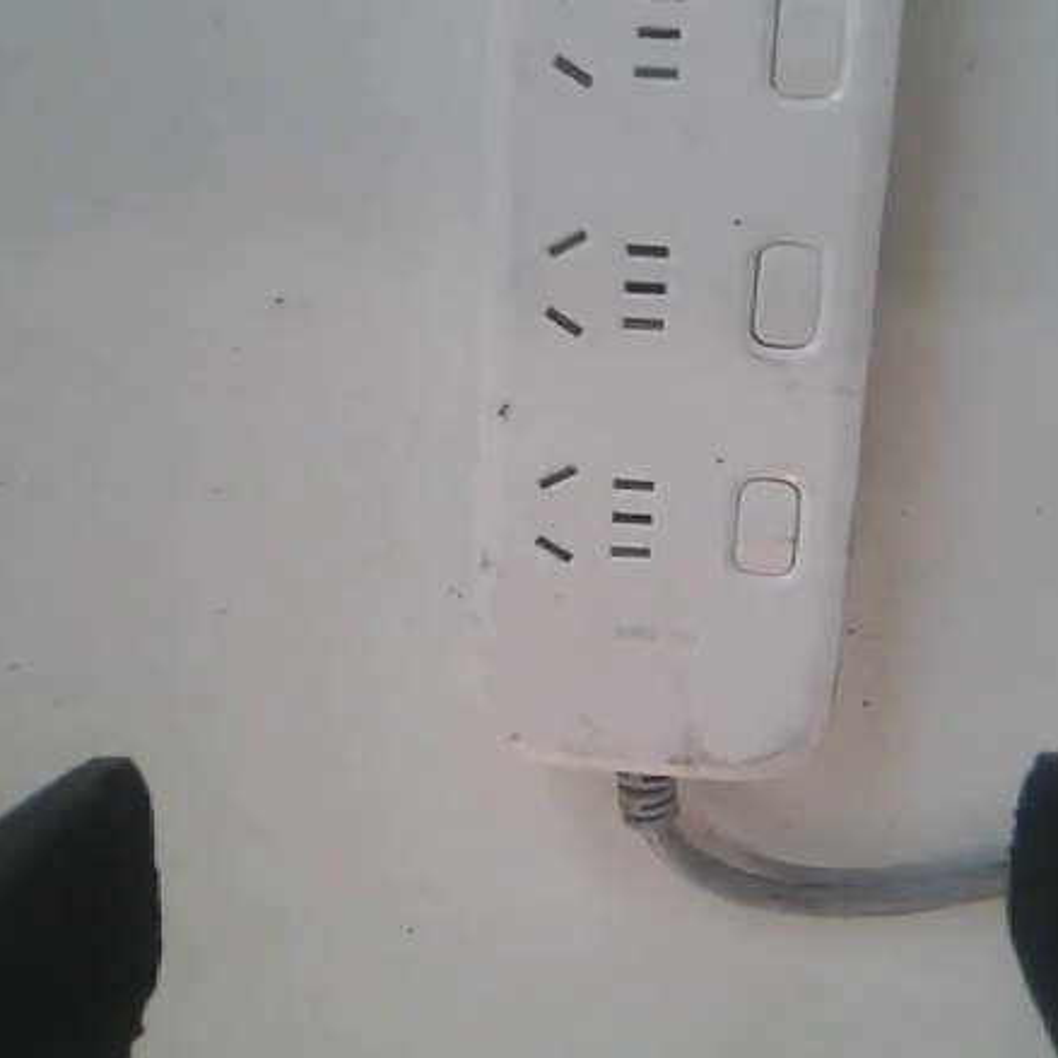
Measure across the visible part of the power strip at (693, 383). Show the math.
Actual size ≈ 6.7 cm
Endpoints: (490, 373), (863, 392)
Size in pixels = sqrt((863 - 490)^2 + (392 - 373)^2) = 373 px
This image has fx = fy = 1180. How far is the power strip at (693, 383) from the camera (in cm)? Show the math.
Distance = focal length * actual size / size in pixels = 1180 * 6.7 / 373 = 21.2 cm
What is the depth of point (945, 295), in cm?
23.2
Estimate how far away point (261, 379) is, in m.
0.247
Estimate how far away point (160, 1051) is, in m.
0.279
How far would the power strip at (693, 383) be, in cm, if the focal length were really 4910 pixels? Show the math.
Distance = focal length * actual size / size in pixels = 4910 * 6.7 / 373 = 88.2 cm
